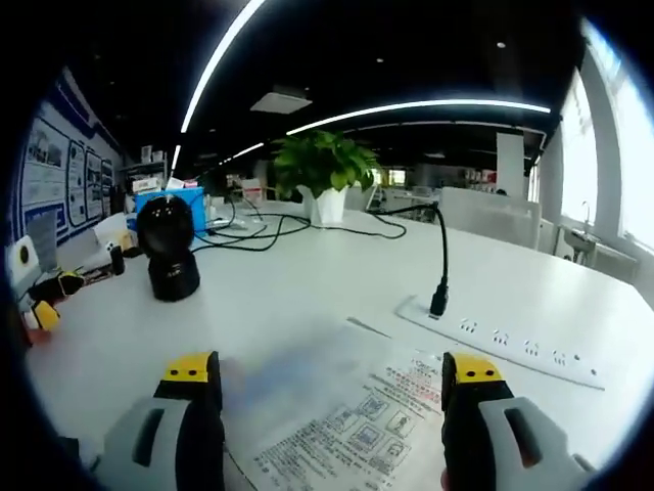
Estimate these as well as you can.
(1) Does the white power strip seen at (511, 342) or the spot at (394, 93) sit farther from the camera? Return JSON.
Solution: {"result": "spot at (394, 93)"}
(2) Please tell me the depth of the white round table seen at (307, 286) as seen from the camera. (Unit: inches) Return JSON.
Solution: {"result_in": 11.5}
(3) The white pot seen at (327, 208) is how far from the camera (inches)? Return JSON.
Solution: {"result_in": 27.1}
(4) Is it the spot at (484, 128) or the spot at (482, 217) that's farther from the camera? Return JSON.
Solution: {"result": "spot at (484, 128)"}
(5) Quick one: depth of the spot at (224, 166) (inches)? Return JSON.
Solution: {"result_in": 204.2}
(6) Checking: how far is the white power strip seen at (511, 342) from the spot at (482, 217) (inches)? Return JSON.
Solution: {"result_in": 27.5}
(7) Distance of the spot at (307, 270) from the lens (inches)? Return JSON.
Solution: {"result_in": 13.7}
